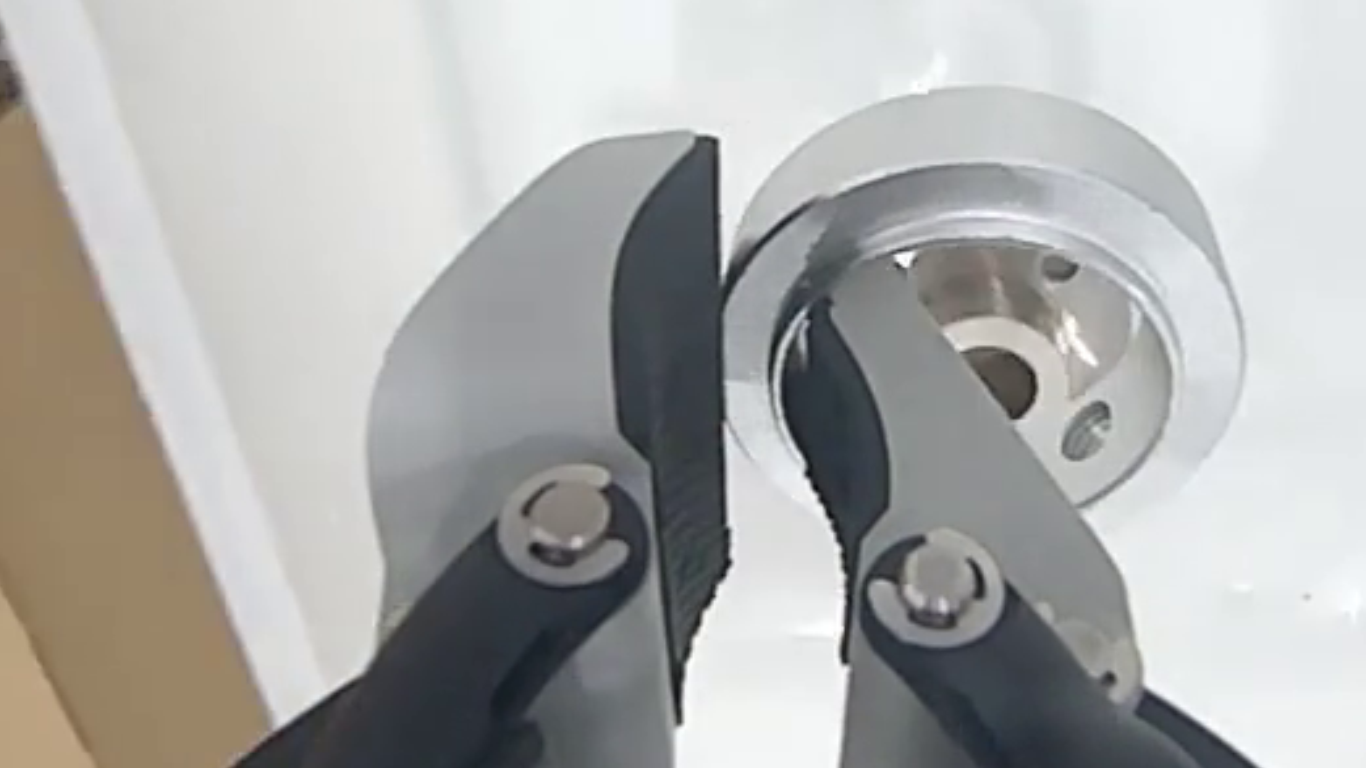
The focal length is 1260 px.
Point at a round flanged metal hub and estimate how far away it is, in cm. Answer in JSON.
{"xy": [1055, 245], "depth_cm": 12.2}
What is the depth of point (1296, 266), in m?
0.225
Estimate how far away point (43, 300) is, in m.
0.215
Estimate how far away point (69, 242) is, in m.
0.224
